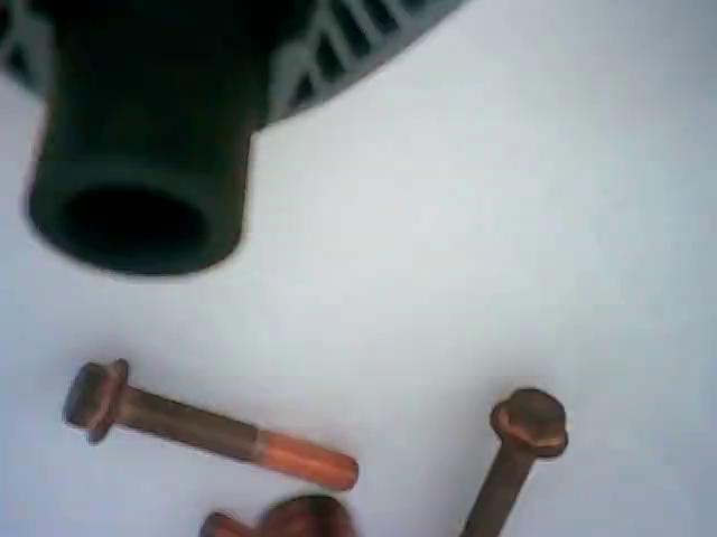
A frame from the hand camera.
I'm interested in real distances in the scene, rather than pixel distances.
Could you work out the distance between the spot at 587,500 and the spot at 533,500?
2.2 cm.
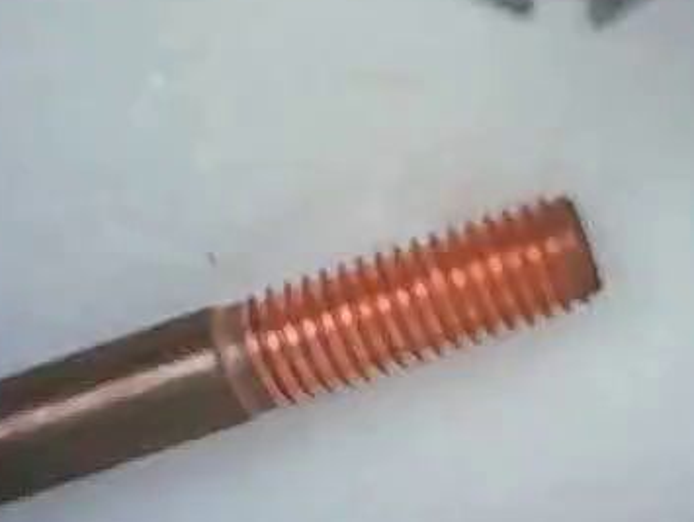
Could you work out the distance between the spot at 362,497 and the spot at 210,499?
[a] 1.6 cm
[b] 2.7 cm
b
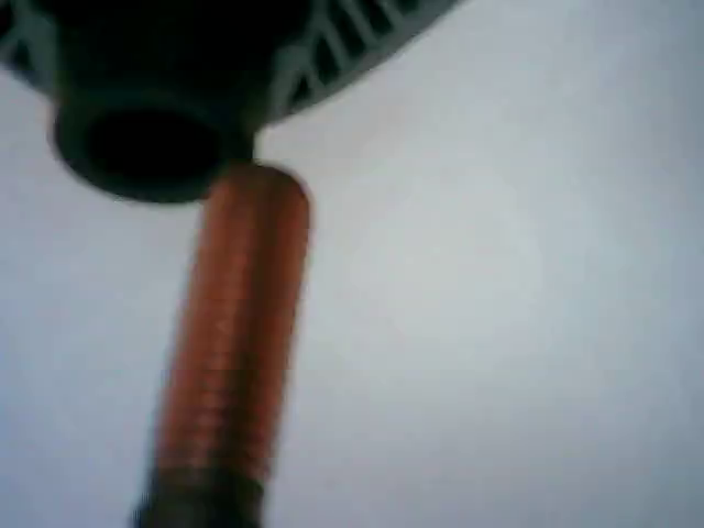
Could you work out the distance between the spot at 322,353 and the spot at 670,488?
[a] 26.4 cm
[b] 18.2 cm
b
